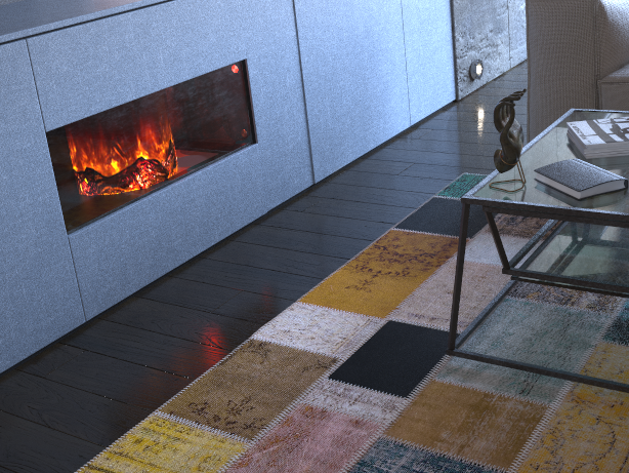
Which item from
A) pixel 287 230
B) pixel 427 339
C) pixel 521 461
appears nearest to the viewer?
pixel 521 461

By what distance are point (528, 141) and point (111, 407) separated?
6.23ft

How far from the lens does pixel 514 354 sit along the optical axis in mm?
2173

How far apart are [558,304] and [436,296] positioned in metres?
0.32

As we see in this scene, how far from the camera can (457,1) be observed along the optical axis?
4.30 metres

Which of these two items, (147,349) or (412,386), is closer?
(412,386)

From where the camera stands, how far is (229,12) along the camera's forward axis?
2.93 metres

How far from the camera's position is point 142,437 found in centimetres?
202

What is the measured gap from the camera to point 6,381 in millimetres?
2344

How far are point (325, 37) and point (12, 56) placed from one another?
1437mm

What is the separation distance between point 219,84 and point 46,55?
2.40 ft

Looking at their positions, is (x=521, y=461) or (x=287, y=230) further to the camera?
(x=287, y=230)

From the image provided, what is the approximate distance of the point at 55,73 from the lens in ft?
7.77

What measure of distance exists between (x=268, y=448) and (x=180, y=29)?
4.53ft

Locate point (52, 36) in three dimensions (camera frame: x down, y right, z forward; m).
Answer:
(-0.52, -0.68, 2.35)

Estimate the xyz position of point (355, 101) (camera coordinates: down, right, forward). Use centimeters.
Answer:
(-55, 17, 365)

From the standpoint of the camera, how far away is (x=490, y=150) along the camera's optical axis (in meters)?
3.67

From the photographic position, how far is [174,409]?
211 centimetres

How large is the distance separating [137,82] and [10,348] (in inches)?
32.4

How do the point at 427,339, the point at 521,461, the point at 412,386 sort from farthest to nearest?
1. the point at 427,339
2. the point at 412,386
3. the point at 521,461

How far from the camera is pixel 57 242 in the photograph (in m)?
2.45

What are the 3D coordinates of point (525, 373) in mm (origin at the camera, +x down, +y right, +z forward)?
(312, 480, 2091)

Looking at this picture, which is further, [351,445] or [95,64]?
[95,64]
